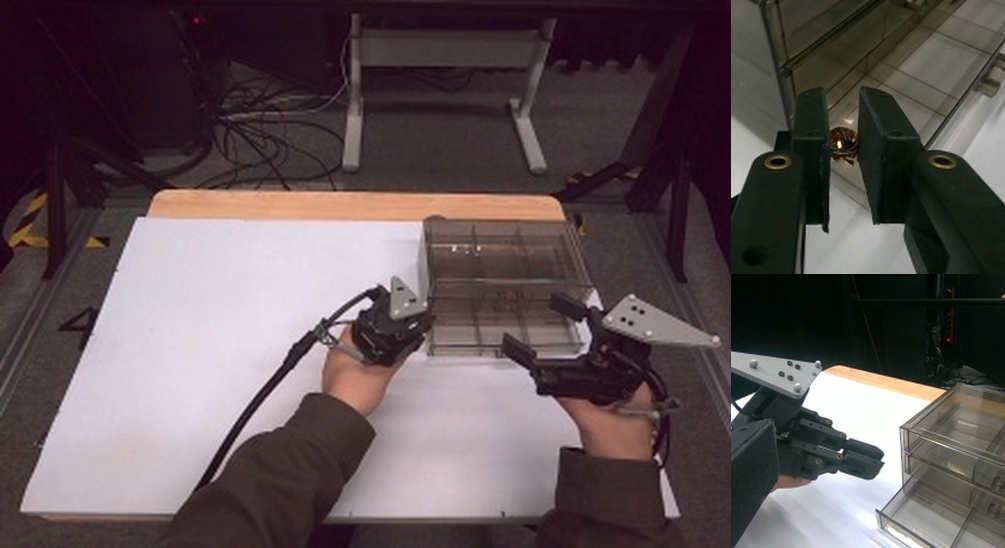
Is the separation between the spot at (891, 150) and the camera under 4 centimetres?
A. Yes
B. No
B
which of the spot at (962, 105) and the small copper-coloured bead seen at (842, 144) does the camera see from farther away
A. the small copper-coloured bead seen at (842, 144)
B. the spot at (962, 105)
B
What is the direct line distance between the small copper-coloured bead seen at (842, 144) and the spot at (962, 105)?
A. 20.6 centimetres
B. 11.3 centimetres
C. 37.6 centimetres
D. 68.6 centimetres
B
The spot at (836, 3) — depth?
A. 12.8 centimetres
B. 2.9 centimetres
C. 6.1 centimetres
A
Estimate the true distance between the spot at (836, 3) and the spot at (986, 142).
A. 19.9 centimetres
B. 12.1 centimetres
B
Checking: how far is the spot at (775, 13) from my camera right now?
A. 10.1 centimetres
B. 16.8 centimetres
A
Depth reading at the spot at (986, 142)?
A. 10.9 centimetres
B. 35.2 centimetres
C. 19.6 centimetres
C
